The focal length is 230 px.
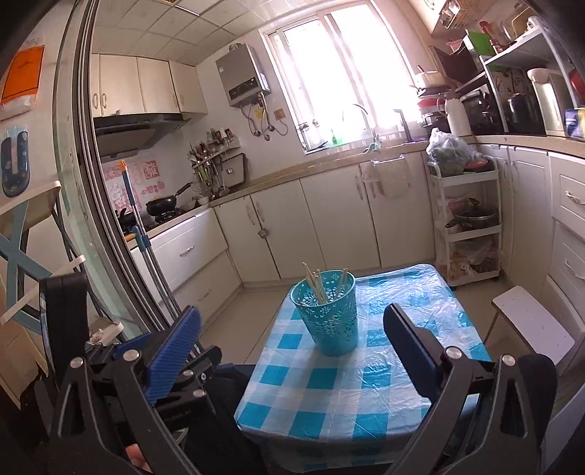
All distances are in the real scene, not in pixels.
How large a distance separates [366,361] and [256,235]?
1.279 meters

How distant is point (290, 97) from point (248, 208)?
104.9 centimetres

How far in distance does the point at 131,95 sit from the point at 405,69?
2.133 m

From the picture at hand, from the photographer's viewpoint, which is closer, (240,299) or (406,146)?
(406,146)

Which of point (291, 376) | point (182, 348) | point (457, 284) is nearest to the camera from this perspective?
point (182, 348)

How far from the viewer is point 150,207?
4.638 ft

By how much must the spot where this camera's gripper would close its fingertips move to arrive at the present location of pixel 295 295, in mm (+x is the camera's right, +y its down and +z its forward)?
(5, 70, 336)

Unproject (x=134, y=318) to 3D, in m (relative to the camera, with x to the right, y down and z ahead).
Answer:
(-0.418, 0.194, 0.462)

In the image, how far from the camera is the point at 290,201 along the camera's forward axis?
4.552 feet

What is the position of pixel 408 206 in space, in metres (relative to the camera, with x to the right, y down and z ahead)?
(0.656, -0.219, 1.141)

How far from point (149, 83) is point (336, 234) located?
6.242ft

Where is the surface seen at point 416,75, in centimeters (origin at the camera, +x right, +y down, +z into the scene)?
(86.2, -118.2, 104.5)

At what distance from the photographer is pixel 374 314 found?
0.527 meters

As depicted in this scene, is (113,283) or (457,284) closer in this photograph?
(113,283)

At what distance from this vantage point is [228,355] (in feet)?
3.730

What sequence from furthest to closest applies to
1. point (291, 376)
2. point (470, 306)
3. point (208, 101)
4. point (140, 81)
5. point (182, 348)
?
point (208, 101), point (140, 81), point (470, 306), point (291, 376), point (182, 348)

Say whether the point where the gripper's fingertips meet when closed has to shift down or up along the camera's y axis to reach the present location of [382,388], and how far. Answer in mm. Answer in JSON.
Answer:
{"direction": "down", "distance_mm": 223}

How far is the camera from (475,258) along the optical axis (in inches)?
35.34

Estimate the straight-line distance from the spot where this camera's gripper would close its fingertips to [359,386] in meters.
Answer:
0.339

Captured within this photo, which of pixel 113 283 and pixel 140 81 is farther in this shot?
pixel 140 81

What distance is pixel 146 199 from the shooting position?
1604 millimetres

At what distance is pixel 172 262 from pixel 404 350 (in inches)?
52.89

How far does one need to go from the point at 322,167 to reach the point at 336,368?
1.086 metres

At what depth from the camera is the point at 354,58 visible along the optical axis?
1316 millimetres

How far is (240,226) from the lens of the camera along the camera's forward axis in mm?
1584

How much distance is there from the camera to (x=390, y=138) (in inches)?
58.86

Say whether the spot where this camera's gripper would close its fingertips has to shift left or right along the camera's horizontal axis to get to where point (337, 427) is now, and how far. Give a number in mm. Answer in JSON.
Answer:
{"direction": "right", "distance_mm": 73}
